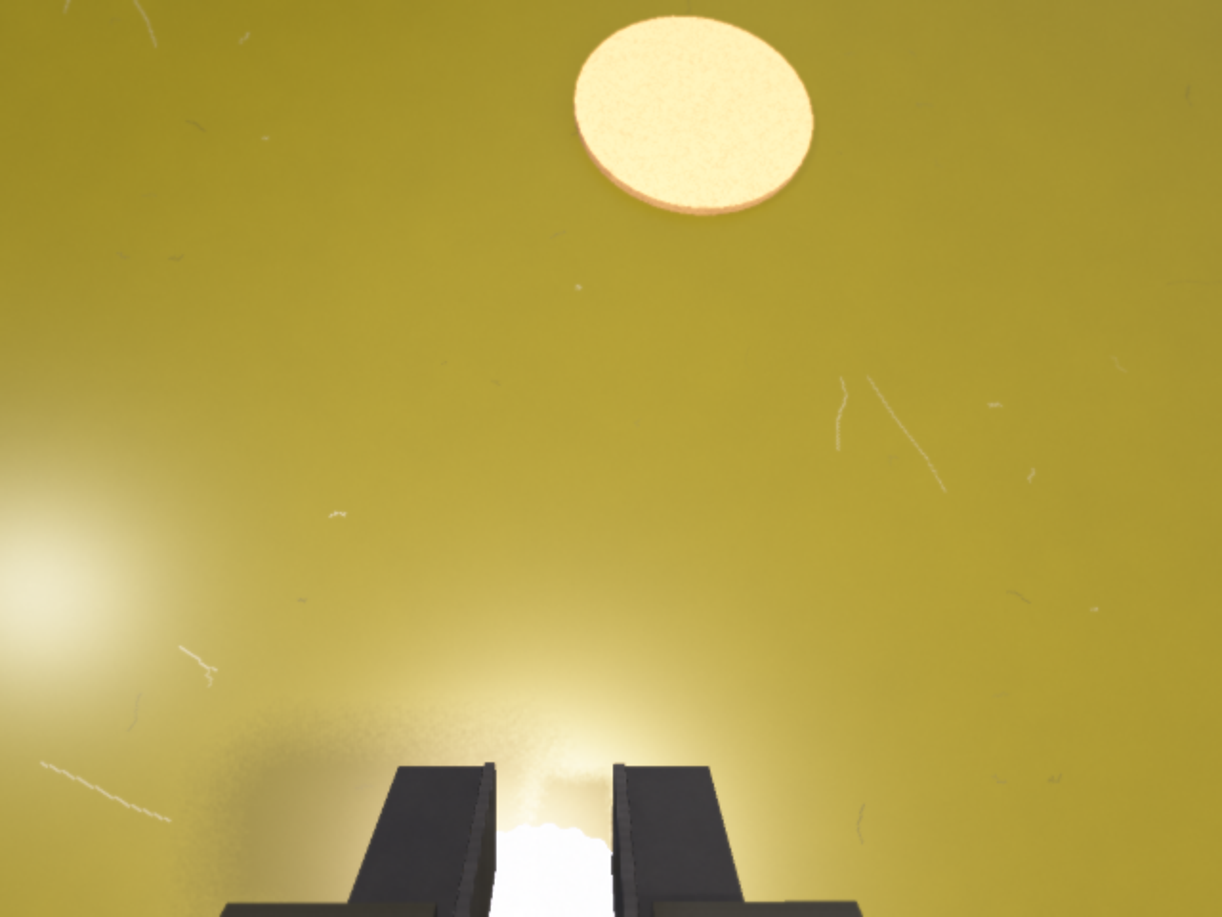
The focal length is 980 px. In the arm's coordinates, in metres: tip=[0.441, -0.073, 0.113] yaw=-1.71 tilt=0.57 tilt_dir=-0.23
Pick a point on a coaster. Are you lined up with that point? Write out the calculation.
Coaster: pixel (692, 115)
Where the gripper would land: (539, 829)
Offset right in the picture ≈ 0.049 m
Offset up in the picture ≈ 0.239 m
Picture right, in the arm's axes = (cos(yaw), sin(yaw)) = (cos(-1.71), sin(-1.71)) = (-0.139, -0.990)
Picture up, in the arm's axes = (-sin(yaw), cos(yaw)) = (0.990, -0.139)
Move = offset right × picture right + offset up × picture up = 0.049 × (-0.139, -0.990) + 0.239 × (0.990, -0.139) = (0.230, -0.082) m
New position = tip + move = (0.441, -0.073) + (0.230, -0.082) = (0.671, -0.155) m
Length of the move = √(0.230² + (-0.082)²) = 0.244 m
Lined up (within 0.02 m)? 0.244 ≥ 0.02, so no
